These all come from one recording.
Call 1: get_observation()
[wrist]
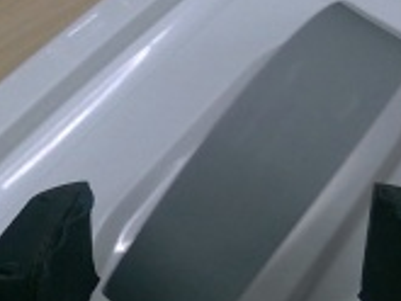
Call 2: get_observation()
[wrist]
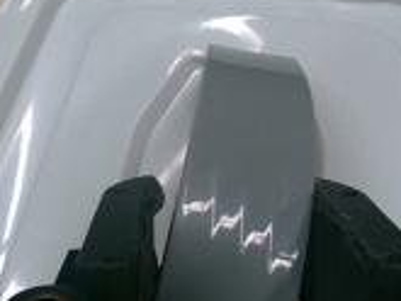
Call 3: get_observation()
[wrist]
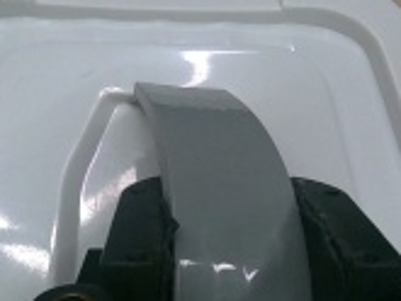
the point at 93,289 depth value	0.073 m.
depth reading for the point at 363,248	0.081 m.
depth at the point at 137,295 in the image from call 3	0.076 m.
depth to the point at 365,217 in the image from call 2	0.090 m.
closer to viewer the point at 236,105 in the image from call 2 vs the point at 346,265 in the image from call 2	The point at 346,265 in the image from call 2.
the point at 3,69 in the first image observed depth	0.357 m.
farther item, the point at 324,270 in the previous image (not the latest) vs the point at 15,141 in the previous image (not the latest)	The point at 15,141 in the previous image (not the latest).
